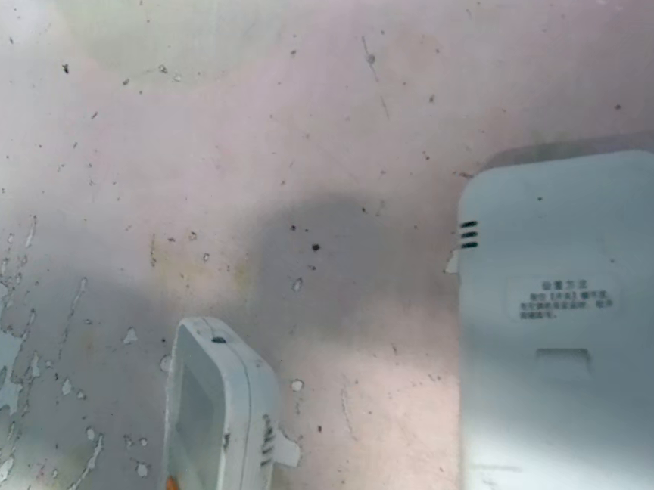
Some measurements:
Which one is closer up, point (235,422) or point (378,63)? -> point (235,422)
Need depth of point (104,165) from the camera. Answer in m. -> 0.237
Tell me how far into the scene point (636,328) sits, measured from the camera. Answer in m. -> 0.142
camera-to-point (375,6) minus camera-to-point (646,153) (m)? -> 0.045
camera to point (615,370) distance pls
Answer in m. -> 0.143
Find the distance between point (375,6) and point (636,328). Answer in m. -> 0.129
